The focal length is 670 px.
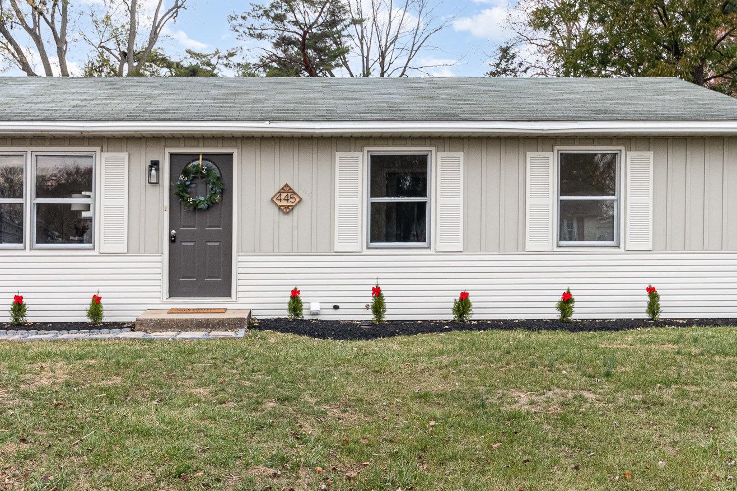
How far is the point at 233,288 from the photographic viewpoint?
864 cm

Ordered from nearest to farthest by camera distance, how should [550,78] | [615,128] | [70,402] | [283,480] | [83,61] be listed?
[283,480], [70,402], [615,128], [550,78], [83,61]

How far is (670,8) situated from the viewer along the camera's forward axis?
1965 cm

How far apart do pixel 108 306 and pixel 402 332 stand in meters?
3.77

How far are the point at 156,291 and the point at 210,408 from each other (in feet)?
14.0

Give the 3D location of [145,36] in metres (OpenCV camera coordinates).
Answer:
(-7.51, -7.06, 22.04)

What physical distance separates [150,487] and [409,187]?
5962 millimetres

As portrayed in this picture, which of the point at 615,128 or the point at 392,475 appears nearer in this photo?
the point at 392,475

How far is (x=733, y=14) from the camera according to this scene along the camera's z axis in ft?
62.8

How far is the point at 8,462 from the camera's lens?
365 cm

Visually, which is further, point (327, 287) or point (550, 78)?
point (550, 78)

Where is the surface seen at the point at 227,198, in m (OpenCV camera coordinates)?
(-1.83, -0.61, 8.60)

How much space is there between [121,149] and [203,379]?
13.8 ft

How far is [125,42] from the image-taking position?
21.8 metres

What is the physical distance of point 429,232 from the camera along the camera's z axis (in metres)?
8.85

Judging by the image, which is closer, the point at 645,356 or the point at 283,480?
the point at 283,480

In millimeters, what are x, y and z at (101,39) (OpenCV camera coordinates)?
(-8803, -6795, 21457)

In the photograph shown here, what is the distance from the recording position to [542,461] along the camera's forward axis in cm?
403

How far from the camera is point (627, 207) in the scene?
352 inches

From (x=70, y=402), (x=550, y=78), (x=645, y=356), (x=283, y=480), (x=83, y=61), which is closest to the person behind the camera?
(x=283, y=480)

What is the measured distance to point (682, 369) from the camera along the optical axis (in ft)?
19.7

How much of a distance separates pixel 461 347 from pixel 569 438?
93.6 inches

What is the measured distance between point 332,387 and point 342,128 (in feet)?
13.0
